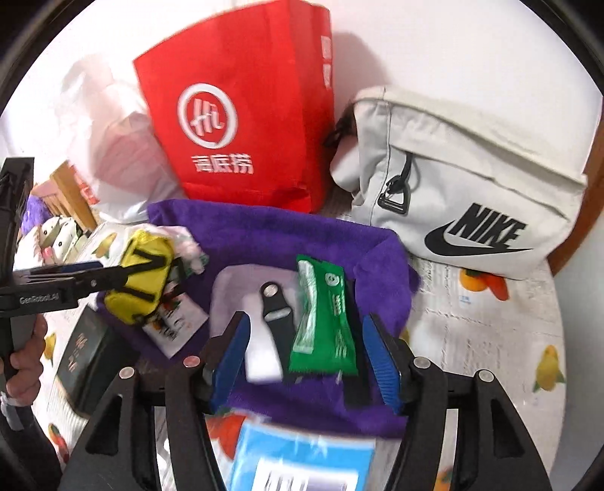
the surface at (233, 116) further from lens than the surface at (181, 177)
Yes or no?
no
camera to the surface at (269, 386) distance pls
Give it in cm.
around 18.2cm
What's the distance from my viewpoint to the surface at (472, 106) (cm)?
around 20.9cm
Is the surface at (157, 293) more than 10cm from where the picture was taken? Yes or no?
yes
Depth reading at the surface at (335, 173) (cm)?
around 25.9cm
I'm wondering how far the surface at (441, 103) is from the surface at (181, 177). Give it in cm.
around 35.9cm
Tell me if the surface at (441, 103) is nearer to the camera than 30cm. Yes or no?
yes
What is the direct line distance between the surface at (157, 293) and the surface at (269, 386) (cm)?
around 14.6cm
